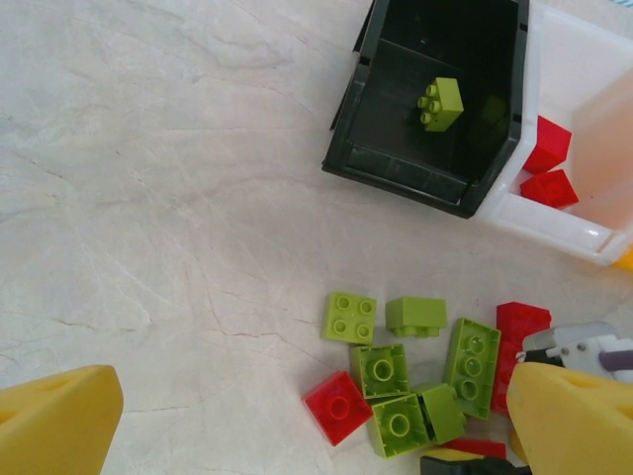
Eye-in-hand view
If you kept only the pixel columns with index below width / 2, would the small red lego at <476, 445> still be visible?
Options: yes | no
no
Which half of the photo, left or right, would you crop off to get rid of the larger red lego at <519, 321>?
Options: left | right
right
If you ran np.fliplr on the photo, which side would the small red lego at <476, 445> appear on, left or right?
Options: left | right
left
